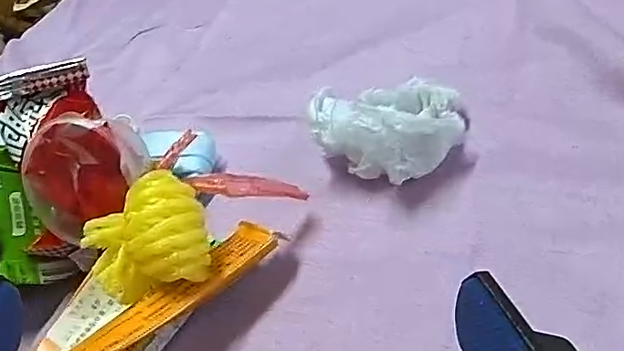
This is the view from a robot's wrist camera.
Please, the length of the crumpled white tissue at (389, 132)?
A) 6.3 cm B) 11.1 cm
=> A) 6.3 cm
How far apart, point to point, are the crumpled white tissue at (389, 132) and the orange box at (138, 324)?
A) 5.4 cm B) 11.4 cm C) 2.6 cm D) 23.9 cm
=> B) 11.4 cm
